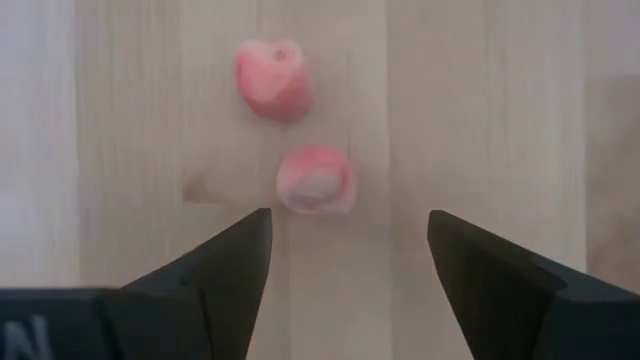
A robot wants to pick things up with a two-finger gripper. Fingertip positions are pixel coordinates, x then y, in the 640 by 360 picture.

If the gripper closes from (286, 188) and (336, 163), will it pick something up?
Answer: No

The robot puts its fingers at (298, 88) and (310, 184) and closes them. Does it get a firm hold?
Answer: No

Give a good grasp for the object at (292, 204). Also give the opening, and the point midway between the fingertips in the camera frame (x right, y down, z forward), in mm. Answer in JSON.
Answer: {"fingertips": [[248, 205], [373, 147]], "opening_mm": 59, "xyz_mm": [-3, -1, 139]}

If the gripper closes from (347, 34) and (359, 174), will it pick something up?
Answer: No

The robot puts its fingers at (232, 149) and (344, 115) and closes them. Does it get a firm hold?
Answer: No

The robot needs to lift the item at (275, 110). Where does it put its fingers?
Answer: [[219, 106], [332, 74]]

